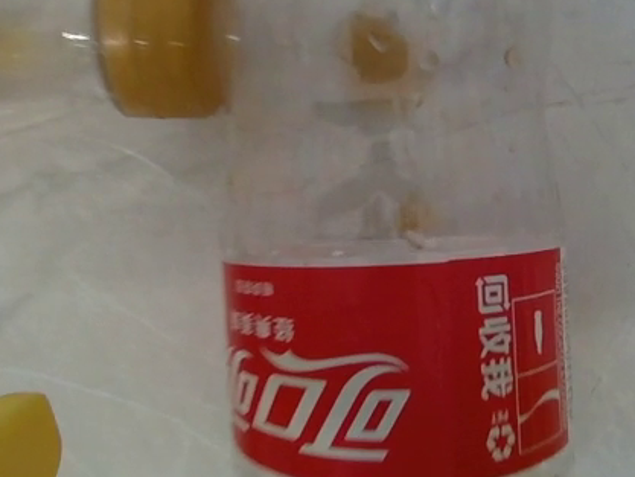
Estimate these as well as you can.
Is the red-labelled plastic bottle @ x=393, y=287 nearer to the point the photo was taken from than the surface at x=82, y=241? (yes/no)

Yes.

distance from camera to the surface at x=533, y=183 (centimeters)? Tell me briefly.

The surface at x=533, y=183 lies at roughly 13.7 centimeters from the camera.

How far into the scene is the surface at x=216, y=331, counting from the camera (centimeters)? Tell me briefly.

From where the picture was taken, the surface at x=216, y=331 is about 15.0 centimeters away.

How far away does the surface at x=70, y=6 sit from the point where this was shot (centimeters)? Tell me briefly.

The distance from the camera to the surface at x=70, y=6 is 15.1 centimeters.

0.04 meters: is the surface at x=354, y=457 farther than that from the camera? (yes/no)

Yes.

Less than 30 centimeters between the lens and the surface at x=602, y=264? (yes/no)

Yes.

